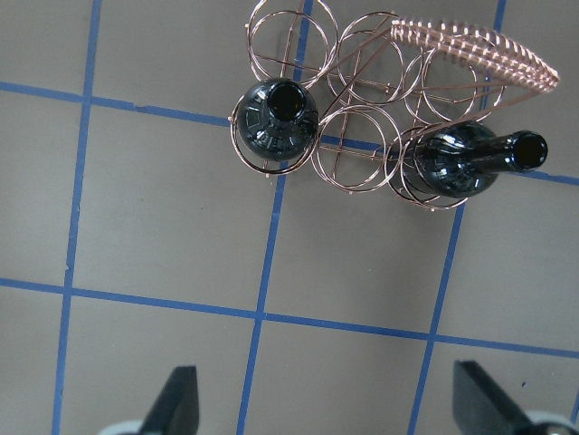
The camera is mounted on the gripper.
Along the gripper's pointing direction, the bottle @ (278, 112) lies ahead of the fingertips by 11.8 cm.
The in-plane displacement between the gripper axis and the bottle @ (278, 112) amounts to 2.1 cm left and 11.5 cm up.
